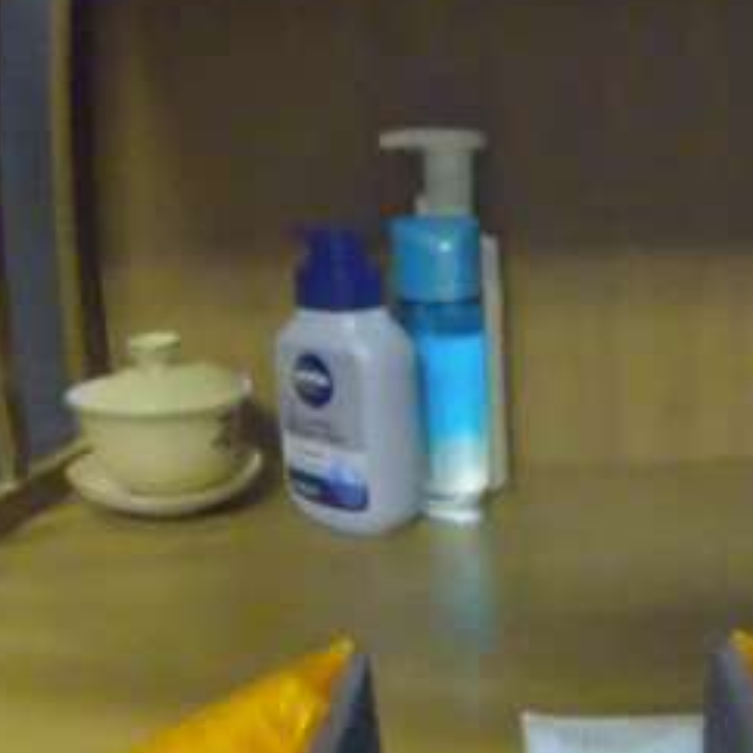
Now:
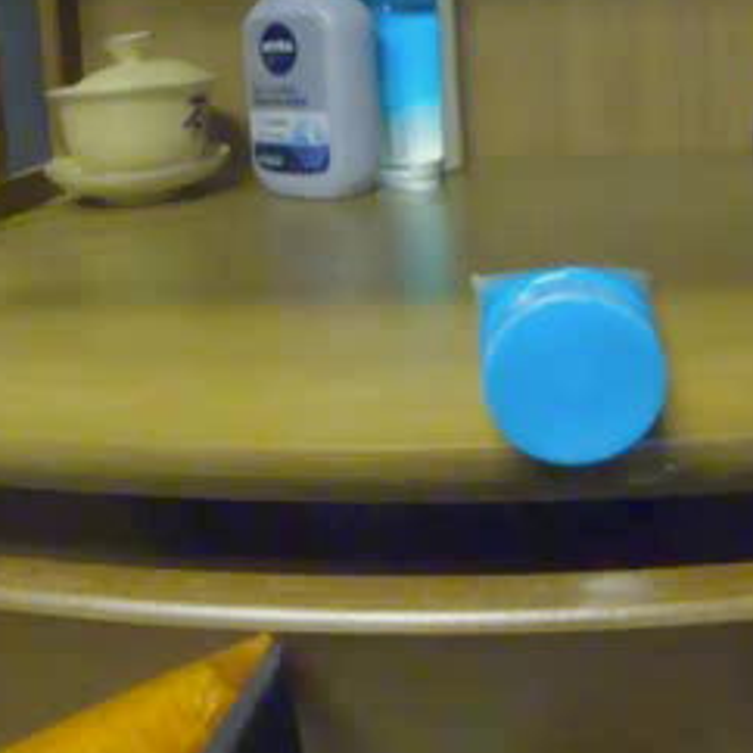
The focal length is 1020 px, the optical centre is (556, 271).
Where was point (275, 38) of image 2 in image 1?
[309, 369]
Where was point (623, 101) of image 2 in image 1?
[679, 400]
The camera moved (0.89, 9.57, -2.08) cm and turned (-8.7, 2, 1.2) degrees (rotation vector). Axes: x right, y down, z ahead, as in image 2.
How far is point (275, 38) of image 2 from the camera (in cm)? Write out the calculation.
In image 1: (309, 369)
Lens distortion: too large to triangulate
Depth by eye ~ 40.9 cm
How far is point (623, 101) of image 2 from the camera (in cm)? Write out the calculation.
In image 1: (679, 400)
Lens distortion: too large to triangulate
Depth by eye ~ 51.4 cm
